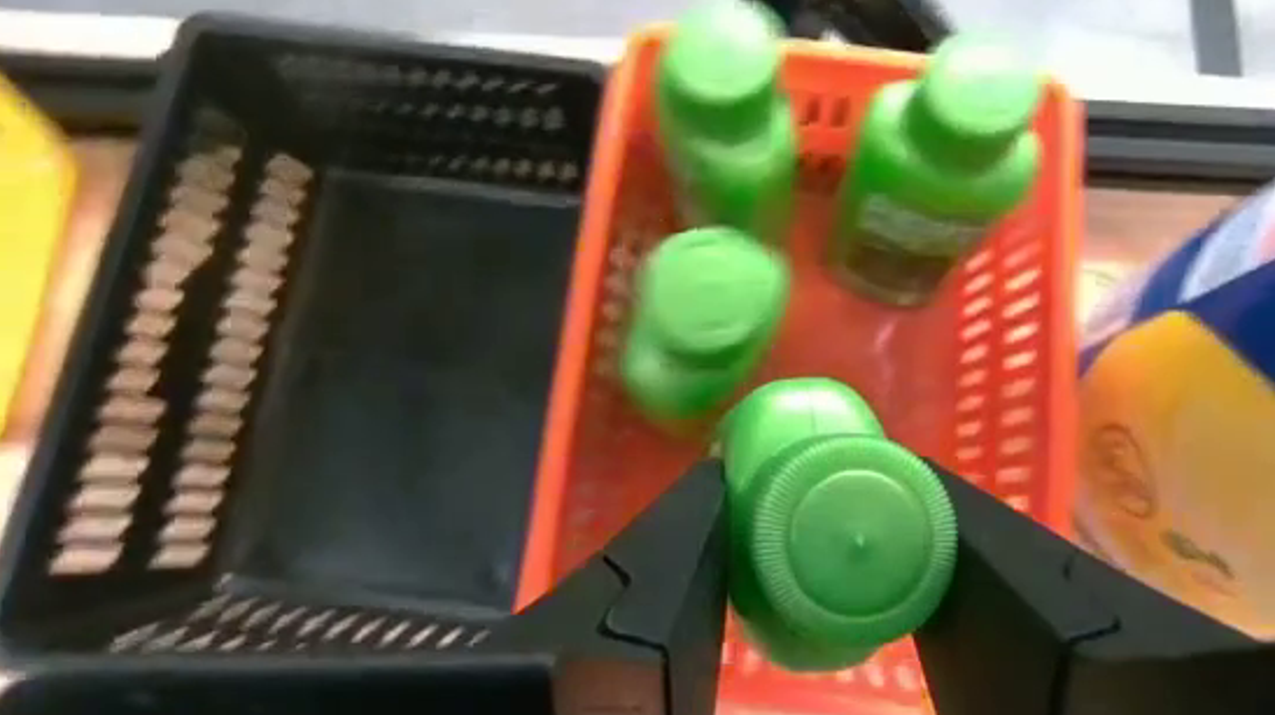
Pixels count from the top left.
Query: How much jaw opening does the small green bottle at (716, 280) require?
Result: ~2.4 cm
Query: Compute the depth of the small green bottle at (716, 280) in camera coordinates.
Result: ~12.9 cm
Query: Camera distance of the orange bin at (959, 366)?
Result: ~21.7 cm
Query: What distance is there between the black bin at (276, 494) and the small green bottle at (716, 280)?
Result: ~15.9 cm
